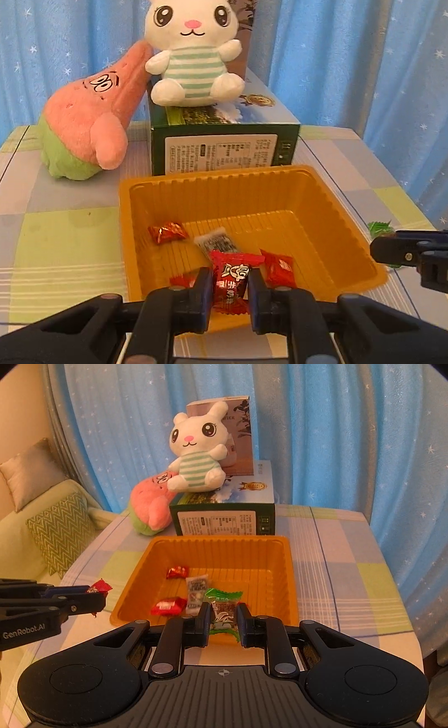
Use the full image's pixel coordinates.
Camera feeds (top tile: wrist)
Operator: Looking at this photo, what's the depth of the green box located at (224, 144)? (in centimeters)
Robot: Around 40.9 cm
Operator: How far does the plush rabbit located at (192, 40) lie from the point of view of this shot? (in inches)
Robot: Around 14.0 in
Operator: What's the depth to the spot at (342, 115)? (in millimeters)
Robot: Around 737 mm
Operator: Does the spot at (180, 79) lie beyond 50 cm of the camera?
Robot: No
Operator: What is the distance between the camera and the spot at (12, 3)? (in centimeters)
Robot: Around 56.8 cm
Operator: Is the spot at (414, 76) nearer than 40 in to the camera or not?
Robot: Yes
